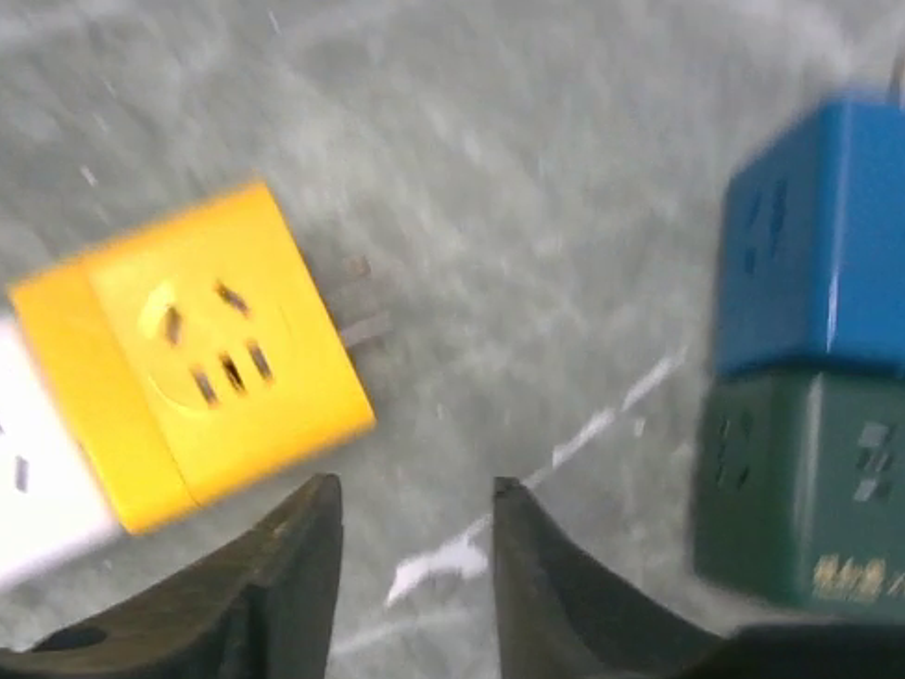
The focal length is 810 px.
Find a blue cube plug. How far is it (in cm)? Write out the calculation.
Pixel: (896, 208)
Edge pixels: (889, 370), (898, 105)
Size in the image = √((898 - 889)² + (370 - 105)²) = 265 px
Actual size ≈ 5.8 cm
Distance from the camera = focal length · actual size / size in the image = 810 · 5.8 / 265 = 17.7 cm
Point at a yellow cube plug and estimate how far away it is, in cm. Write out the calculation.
Pixel: (182, 334)
Edge pixels: (62, 416), (320, 297)
Size in the image = √((320 - 62)² + (416 - 297)²) = 284 px
Actual size ≈ 5.9 cm
Distance from the camera = focal length · actual size / size in the image = 810 · 5.9 / 284 = 16.8 cm
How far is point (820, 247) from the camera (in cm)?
17.7
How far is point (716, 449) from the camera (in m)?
0.22
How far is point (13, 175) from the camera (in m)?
0.23
